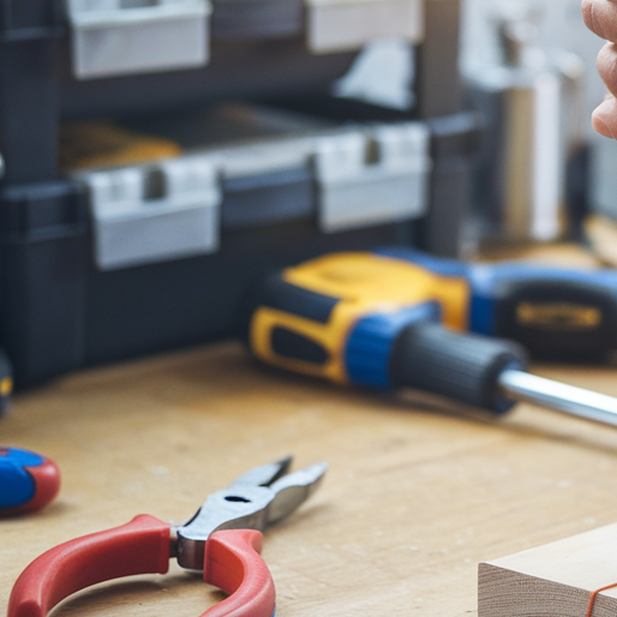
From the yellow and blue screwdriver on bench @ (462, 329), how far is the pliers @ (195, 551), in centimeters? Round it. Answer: 26 centimeters
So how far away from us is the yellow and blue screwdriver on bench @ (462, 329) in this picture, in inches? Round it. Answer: 37 inches
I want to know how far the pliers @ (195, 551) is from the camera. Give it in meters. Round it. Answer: 0.70 meters
